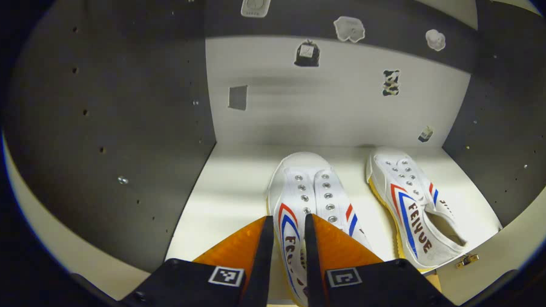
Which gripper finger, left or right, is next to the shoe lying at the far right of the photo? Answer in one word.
Right
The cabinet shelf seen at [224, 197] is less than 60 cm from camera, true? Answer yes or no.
Yes
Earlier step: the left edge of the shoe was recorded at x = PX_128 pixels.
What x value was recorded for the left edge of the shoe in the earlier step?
PX_128 pixels
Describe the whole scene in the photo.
A gripper with orange and black fingers reaches toward white sneakers with red and blue stripes. The shoes rest on a pale surface inside a cabinet-like space with dark side panels. Several small picture-like patches appear on the white back panel and the dark strip above it.
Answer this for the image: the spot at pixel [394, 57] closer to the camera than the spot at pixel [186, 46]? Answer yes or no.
No
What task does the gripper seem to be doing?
Picking up or placing shoes
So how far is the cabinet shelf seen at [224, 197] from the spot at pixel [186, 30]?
25.3 cm
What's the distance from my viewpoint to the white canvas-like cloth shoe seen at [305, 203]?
19.4 cm
